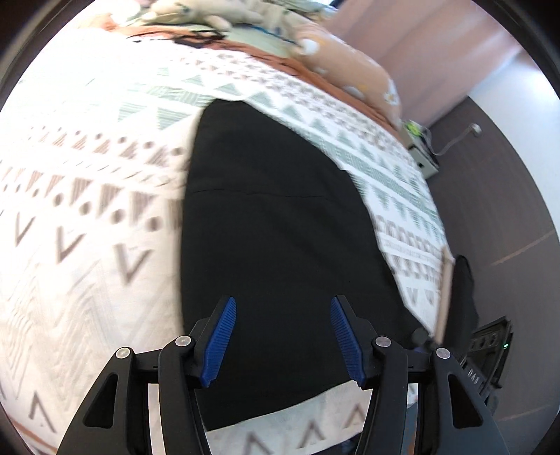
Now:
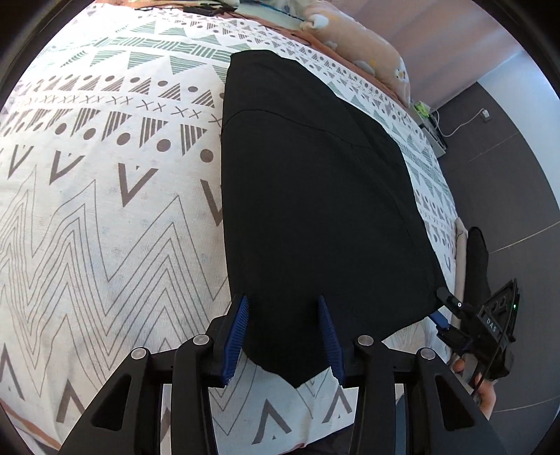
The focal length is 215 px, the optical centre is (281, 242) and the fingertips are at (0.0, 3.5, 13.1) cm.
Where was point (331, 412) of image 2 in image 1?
[305, 440]
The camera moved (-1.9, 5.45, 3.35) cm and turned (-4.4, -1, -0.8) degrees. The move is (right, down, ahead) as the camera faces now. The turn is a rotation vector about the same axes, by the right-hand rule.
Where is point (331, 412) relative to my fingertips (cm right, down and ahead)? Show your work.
Match in image 1: (305, 440)
Lens distortion: too large to triangulate
Estimated depth ~ 15.4 cm
Right of the camera ~ 4.8 cm
Down from the camera ~ 16.1 cm
From the fingertips = (right, down, depth) - fingertips = (4.8, 16.1, 15.4) - (0.0, 3.5, 13.1) = (4.8, 12.6, 2.3) cm
Is that point where the fingertips would close? no
